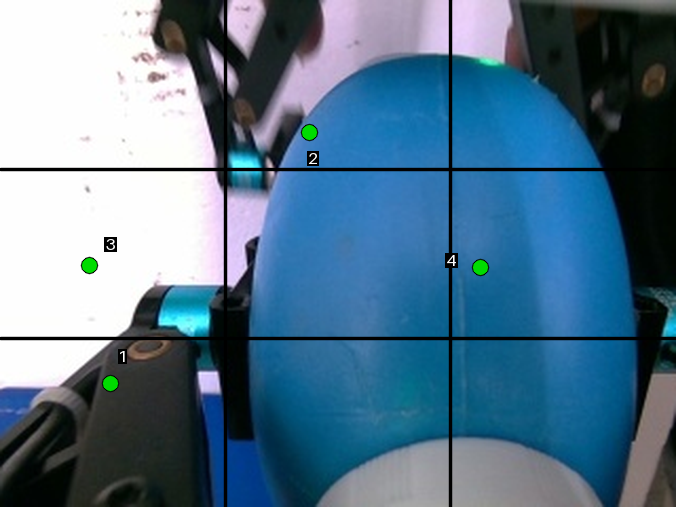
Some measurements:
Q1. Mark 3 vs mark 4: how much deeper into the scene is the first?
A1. about 259 millimetres

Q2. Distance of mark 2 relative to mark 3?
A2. about 294 millimetres

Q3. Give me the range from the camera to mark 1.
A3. about 69 millimetres

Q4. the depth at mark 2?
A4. about 78 millimetres

